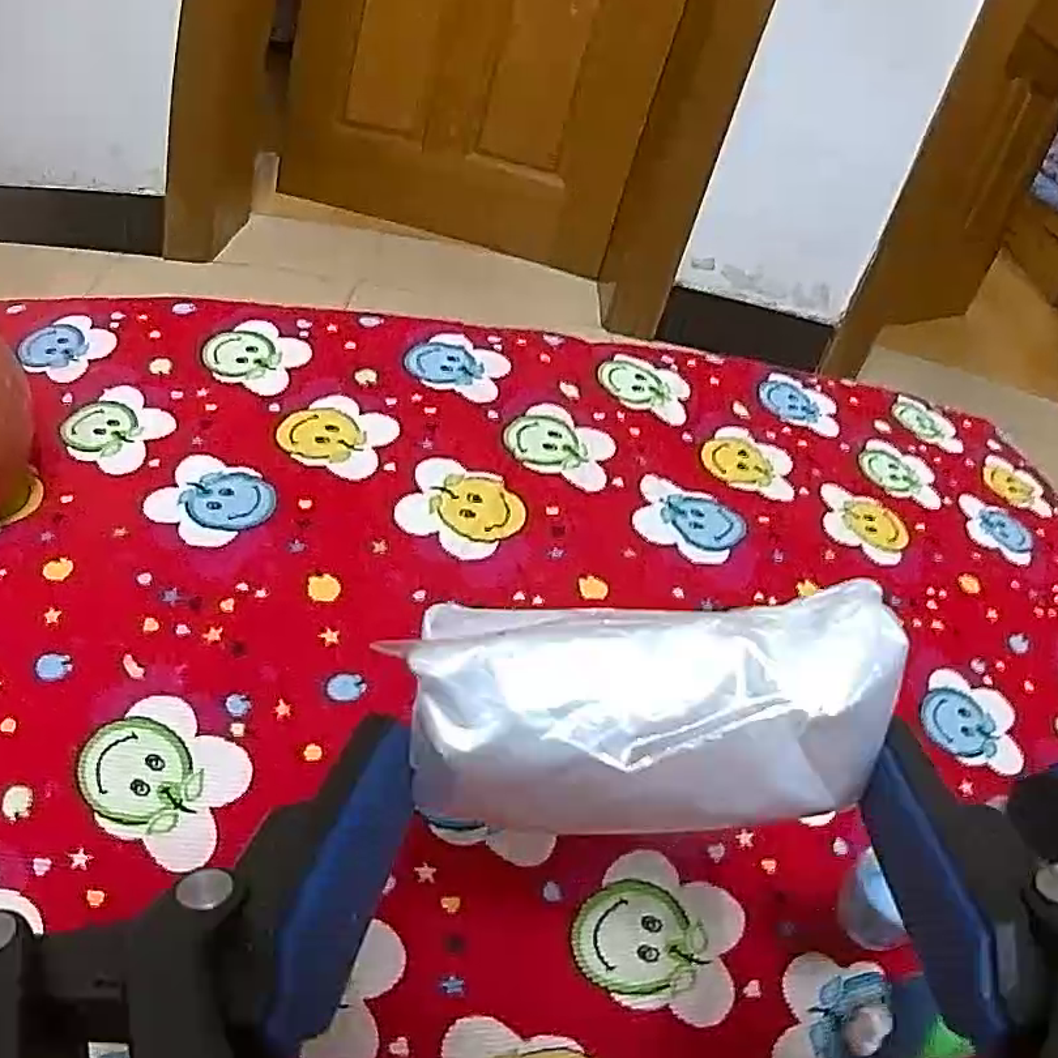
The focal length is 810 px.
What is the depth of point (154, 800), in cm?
13.7
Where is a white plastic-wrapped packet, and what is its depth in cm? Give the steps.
Pixel: (653, 702)
Edge pixels: (411, 731), (895, 702)
Apparent size = √((895 - 411)² + (731 - 702)²) = 485 px
True size ≈ 6.6 cm
Depth = focal length · true size / apparent size = 810 · 6.6 / 485 = 11.0 cm
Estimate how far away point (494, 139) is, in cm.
148.8
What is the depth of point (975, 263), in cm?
211.4
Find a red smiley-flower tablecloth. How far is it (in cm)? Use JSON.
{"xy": [392, 571], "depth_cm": 20.5}
